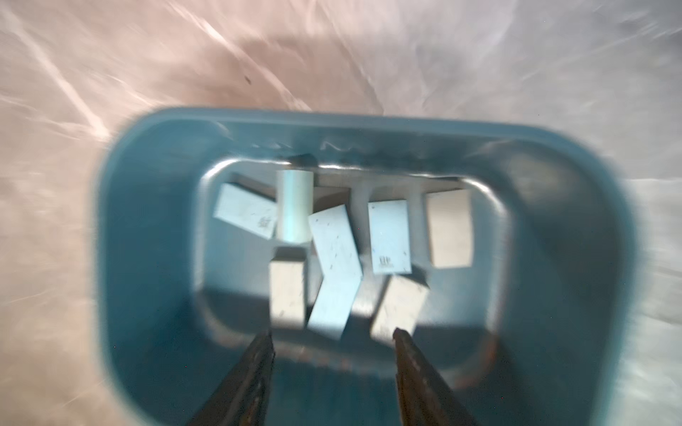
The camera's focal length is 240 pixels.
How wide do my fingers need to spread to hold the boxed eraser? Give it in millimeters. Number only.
25

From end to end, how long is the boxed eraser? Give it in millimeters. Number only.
45

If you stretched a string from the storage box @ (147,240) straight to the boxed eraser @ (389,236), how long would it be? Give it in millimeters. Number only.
153

